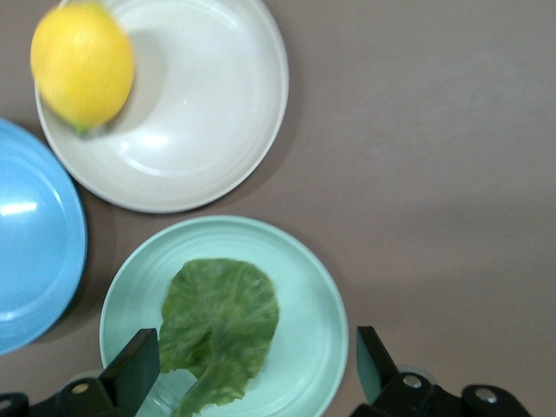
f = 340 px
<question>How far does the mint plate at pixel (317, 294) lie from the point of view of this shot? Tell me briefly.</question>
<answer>About 27.0 cm.</answer>
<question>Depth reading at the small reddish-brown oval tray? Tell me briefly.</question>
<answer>I can't tell, because I don't see any small reddish-brown oval tray.</answer>
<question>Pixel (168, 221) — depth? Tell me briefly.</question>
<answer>About 28.7 cm.</answer>
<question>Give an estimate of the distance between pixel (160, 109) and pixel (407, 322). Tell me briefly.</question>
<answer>About 27.6 cm, straight-line.</answer>
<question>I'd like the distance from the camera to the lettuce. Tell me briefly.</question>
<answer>I'd estimate 26.8 cm.</answer>
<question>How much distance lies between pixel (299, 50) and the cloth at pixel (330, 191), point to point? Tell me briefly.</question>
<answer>I don't see any cloth in this image.</answer>
